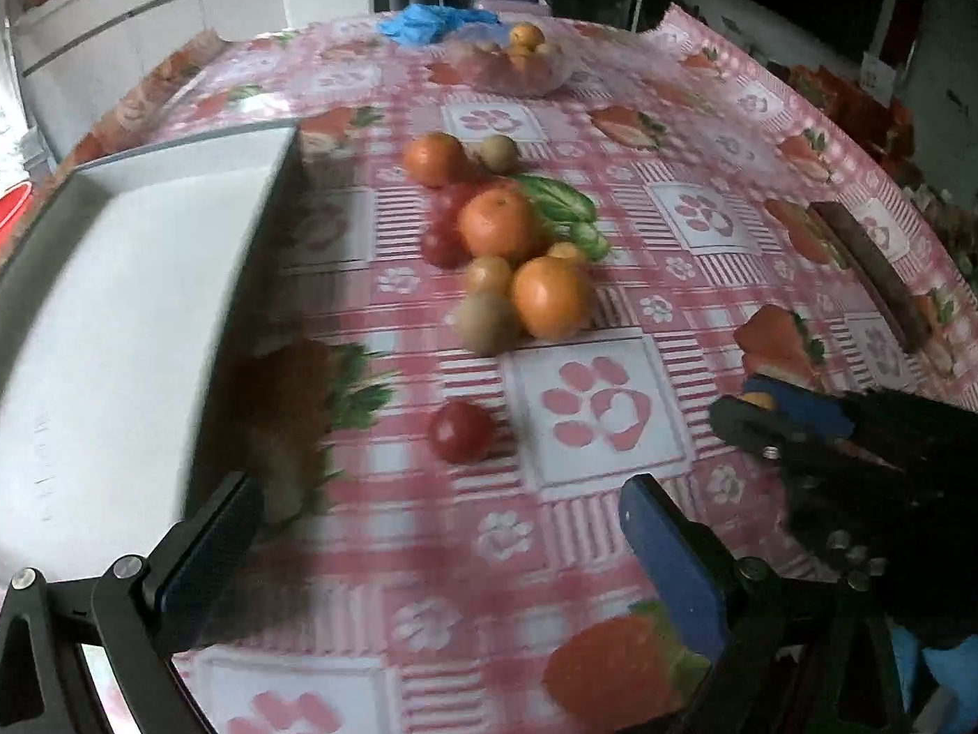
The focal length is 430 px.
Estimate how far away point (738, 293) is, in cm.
20.8
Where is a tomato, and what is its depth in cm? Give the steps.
Location: (461, 430)
Opposite edges: (431, 418), (489, 447)
Apparent size = √((489 − 431)² + (447 − 418)²) = 65 px
True size ≈ 2.3 cm
Distance = focal length × true size ÷ apparent size = 430 × 2.3 ÷ 65 = 15.2 cm
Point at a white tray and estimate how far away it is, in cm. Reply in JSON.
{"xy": [112, 298], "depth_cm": 19.8}
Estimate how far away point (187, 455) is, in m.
0.12
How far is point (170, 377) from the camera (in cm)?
17.1
